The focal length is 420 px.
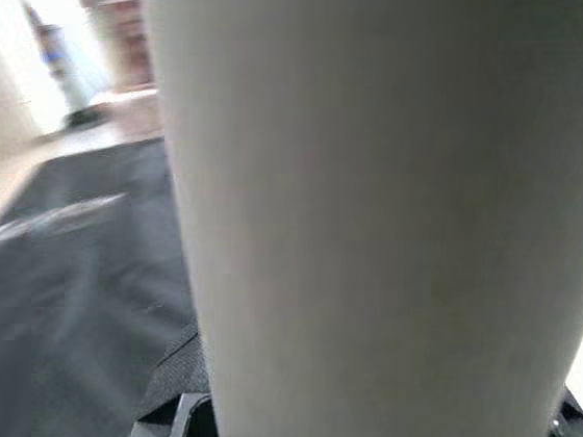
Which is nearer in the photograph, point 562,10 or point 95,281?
point 562,10

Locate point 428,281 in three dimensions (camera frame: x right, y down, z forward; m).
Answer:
(0.015, 0.007, 0.046)

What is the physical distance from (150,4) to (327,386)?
0.050 meters

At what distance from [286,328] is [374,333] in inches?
0.41

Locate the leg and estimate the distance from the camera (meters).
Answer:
[381, 203], 0.045 meters

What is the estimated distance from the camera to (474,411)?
0.170 ft

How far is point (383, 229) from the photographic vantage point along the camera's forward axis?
45 millimetres

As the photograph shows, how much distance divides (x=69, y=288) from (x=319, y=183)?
0.951 ft

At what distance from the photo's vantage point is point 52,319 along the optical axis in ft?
0.872

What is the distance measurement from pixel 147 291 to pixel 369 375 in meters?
0.244

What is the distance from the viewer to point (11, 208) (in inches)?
15.29

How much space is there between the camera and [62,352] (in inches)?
9.59

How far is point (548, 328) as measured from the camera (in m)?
0.050

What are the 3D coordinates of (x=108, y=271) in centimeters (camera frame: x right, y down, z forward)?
(-12.5, 3.6, 29.3)

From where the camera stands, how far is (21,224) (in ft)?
1.194

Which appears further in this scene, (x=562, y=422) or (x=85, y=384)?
(x=85, y=384)

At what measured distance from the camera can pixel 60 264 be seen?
30.9 centimetres

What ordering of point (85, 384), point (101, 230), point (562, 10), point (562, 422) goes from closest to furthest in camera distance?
1. point (562, 10)
2. point (562, 422)
3. point (85, 384)
4. point (101, 230)
